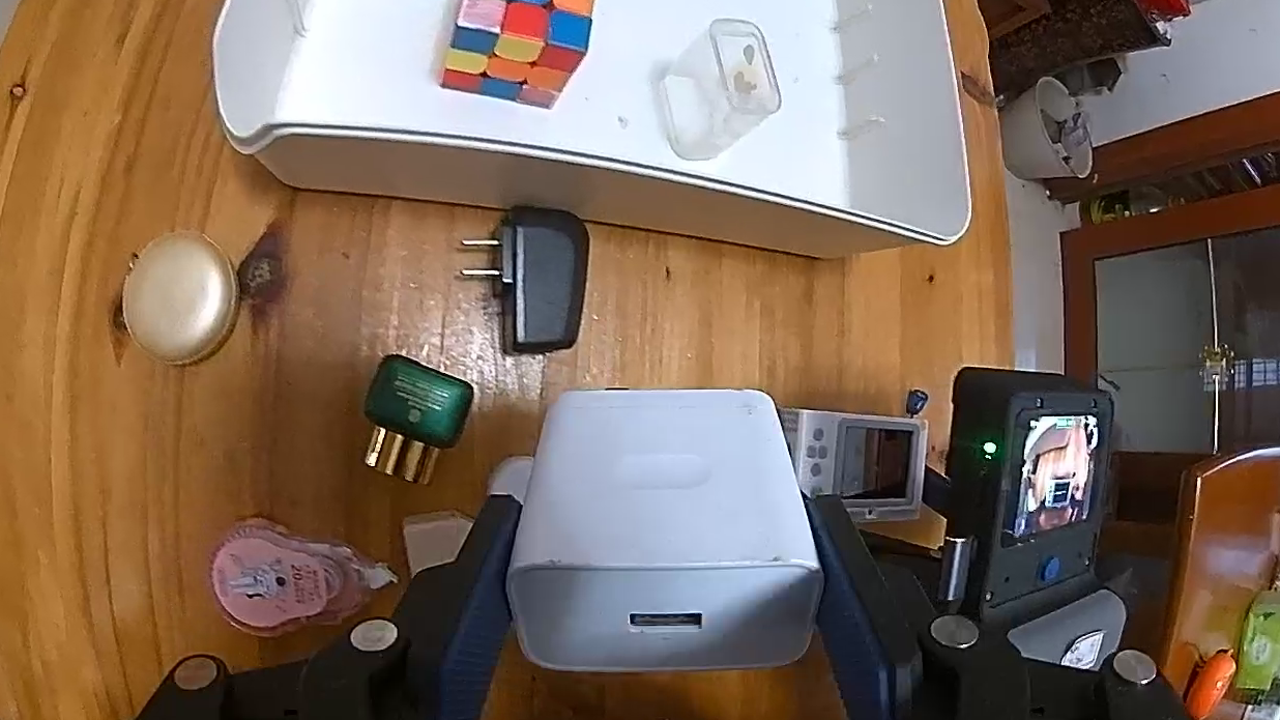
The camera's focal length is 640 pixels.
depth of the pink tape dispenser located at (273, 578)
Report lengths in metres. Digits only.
0.200
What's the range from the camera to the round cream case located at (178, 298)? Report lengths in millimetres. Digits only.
194
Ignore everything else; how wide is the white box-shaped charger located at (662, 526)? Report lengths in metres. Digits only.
0.049
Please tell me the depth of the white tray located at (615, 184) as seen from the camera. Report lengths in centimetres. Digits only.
21.5
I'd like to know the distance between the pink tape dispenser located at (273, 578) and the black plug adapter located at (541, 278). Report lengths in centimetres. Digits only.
16.0
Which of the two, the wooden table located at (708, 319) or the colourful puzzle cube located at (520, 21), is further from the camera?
wooden table
